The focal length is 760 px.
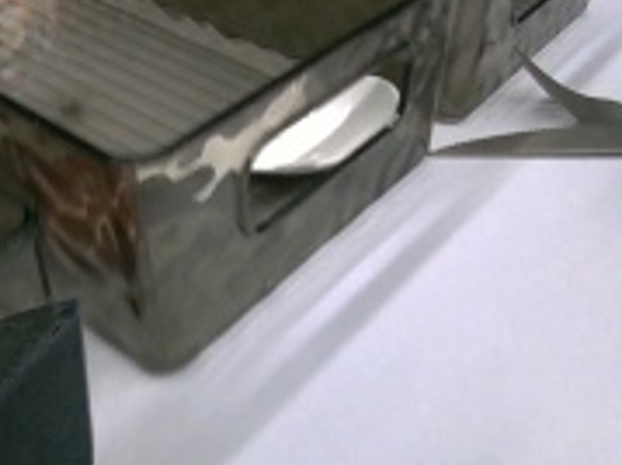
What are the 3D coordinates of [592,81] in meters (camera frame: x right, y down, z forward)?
(0.129, -0.069, 0.352)

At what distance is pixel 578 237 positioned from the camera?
10.57 inches

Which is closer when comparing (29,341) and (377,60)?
(29,341)

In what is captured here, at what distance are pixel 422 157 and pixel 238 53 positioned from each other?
0.11 metres

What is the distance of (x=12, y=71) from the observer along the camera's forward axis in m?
0.34

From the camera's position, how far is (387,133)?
258mm

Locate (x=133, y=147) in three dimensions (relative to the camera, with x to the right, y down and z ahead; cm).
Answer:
(-6.8, -3.2, 29.6)

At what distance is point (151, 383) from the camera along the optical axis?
0.21 m

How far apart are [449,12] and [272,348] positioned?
0.13 m

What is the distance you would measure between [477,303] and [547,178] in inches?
3.06

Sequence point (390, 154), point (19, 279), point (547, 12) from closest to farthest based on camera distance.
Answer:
point (19, 279)
point (390, 154)
point (547, 12)

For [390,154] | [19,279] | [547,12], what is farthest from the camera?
[547,12]

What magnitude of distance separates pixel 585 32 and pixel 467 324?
0.707ft

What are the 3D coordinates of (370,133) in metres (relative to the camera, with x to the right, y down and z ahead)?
(0.021, -0.035, 0.275)

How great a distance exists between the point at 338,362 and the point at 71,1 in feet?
0.84

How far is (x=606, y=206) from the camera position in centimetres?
28.2

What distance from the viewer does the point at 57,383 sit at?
87 mm

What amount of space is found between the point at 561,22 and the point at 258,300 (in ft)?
0.76

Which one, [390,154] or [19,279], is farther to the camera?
[390,154]

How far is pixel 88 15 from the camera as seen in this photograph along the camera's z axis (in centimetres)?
37.5

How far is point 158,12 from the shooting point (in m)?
0.37

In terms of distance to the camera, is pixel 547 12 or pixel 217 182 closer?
pixel 217 182

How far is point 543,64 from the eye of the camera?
14.20 inches
